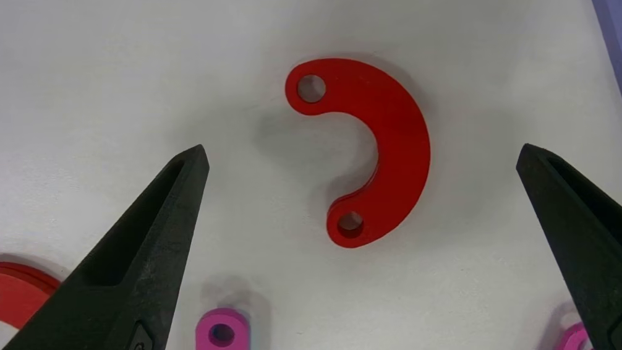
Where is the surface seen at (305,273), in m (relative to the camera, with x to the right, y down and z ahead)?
(-0.002, 0.039, 0.158)

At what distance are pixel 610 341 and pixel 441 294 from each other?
0.08 metres

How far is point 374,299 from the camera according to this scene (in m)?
0.16

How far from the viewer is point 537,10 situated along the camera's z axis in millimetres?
138

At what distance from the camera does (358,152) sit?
0.489 ft

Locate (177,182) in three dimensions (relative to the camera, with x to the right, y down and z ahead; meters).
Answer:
(-0.033, 0.002, 0.102)

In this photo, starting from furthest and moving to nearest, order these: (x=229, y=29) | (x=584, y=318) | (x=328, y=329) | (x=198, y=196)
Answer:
1. (x=328, y=329)
2. (x=229, y=29)
3. (x=198, y=196)
4. (x=584, y=318)

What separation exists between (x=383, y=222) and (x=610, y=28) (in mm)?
106

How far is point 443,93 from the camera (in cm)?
14.4

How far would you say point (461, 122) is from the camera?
5.75 inches

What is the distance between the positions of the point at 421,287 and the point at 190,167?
0.10 meters

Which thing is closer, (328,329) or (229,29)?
(229,29)

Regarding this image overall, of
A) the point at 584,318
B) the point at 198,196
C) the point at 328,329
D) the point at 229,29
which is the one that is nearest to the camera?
the point at 584,318

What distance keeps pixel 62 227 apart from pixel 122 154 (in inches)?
1.50

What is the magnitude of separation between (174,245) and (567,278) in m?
0.10

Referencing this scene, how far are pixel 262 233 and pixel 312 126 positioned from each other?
0.149ft

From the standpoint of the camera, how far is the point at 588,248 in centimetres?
8.2

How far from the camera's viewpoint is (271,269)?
0.520ft

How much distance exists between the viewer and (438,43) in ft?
0.46

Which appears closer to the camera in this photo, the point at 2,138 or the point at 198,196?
the point at 198,196

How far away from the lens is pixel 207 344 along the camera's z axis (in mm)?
153

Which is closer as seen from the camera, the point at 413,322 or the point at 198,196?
the point at 198,196

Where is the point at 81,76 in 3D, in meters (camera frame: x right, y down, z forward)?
(-0.082, -0.035, 0.146)
